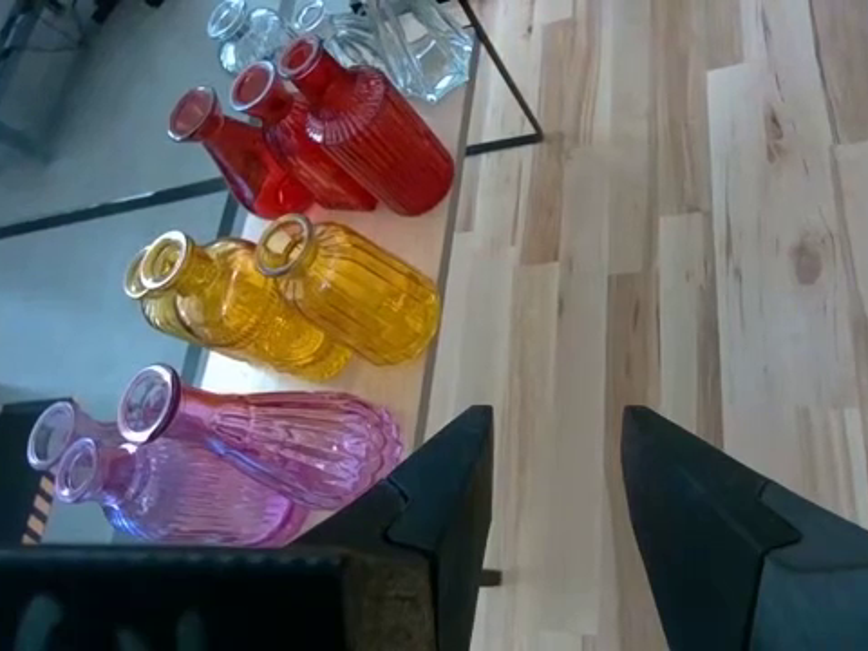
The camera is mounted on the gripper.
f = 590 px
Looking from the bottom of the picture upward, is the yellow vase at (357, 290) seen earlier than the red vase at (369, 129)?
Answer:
yes
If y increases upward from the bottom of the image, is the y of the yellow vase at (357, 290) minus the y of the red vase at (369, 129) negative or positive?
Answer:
negative
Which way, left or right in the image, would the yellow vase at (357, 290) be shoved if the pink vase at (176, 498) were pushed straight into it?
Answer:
right
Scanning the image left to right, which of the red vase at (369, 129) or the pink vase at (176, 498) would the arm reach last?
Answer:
the red vase
